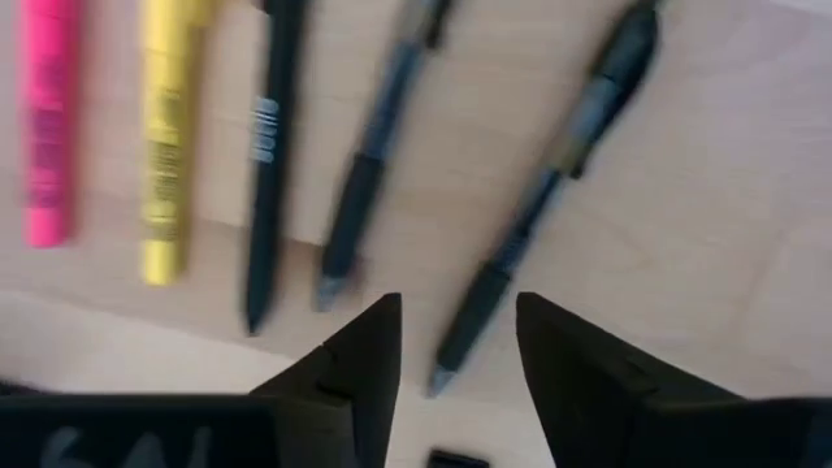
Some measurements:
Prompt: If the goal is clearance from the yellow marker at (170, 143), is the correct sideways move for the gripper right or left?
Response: Right.

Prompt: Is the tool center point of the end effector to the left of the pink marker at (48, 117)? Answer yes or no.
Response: No.

